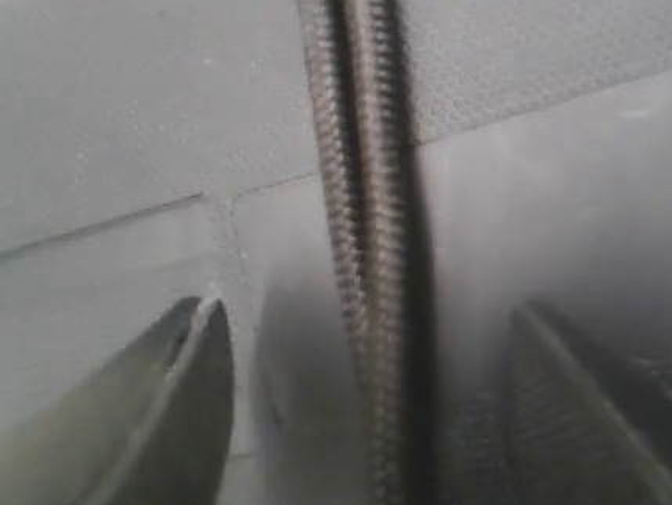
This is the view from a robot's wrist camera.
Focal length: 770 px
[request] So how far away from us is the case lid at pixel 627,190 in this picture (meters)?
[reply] about 0.115 m
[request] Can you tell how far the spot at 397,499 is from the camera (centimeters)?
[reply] about 12.6 cm
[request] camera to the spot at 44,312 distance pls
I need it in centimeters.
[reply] about 15.5 cm
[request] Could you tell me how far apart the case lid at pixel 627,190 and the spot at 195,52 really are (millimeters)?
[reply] about 80 mm
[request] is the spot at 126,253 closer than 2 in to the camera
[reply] no
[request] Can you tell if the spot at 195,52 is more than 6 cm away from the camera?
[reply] yes
